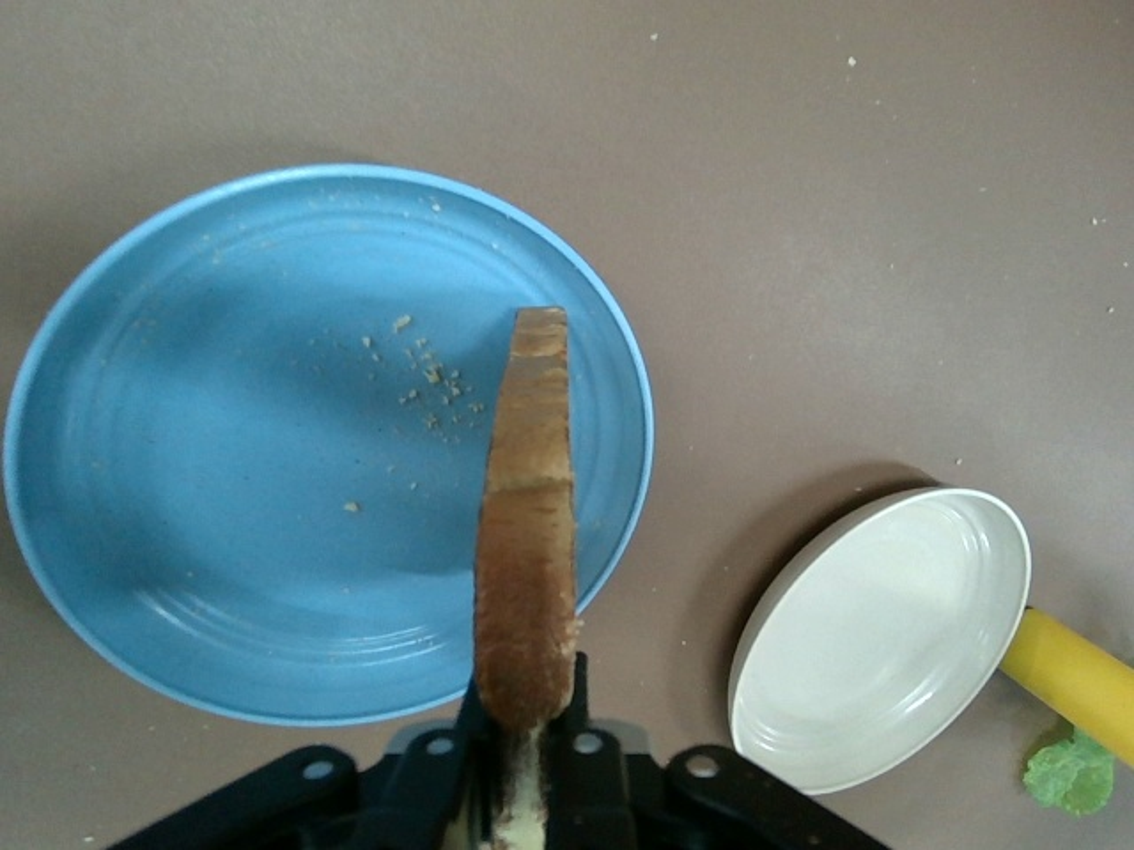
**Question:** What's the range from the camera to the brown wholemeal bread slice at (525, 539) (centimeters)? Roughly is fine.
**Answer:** Roughly 12 cm.

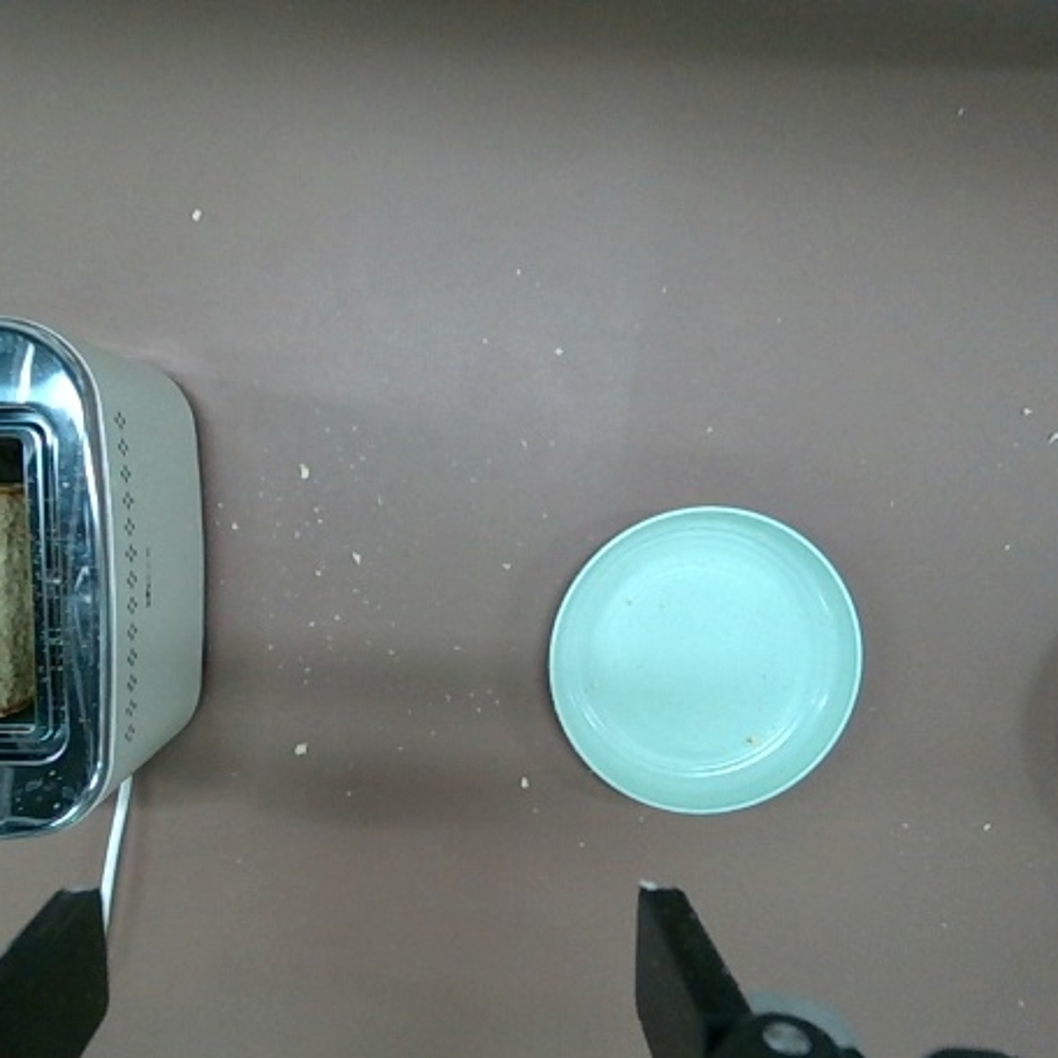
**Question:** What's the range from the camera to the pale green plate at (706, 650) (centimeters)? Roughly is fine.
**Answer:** Roughly 59 cm.

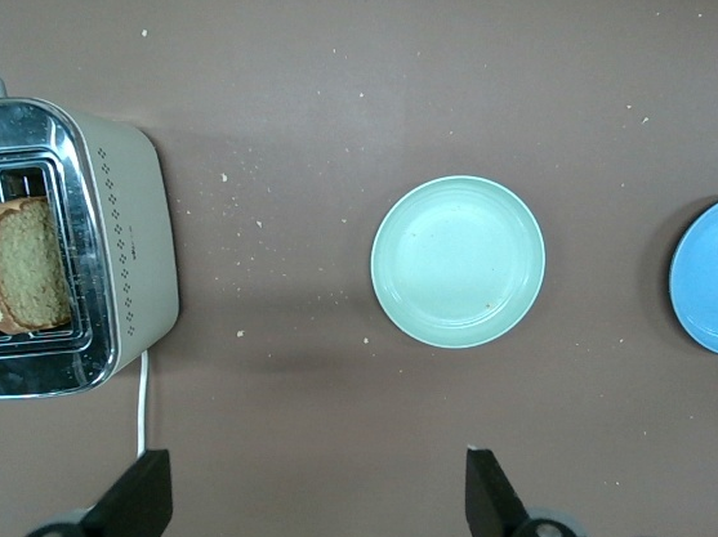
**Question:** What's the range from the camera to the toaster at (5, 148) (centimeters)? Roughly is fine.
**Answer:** Roughly 39 cm.

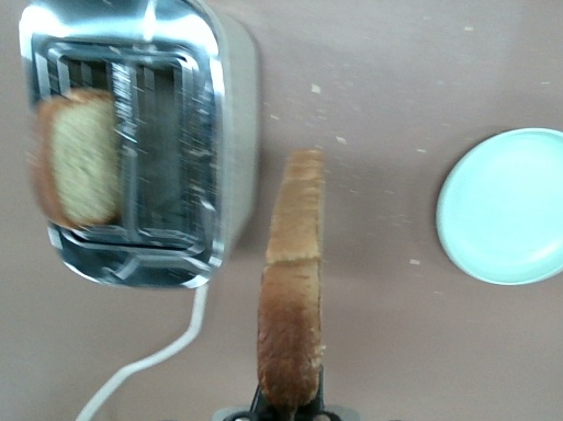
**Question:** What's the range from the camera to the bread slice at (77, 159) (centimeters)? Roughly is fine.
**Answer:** Roughly 32 cm.

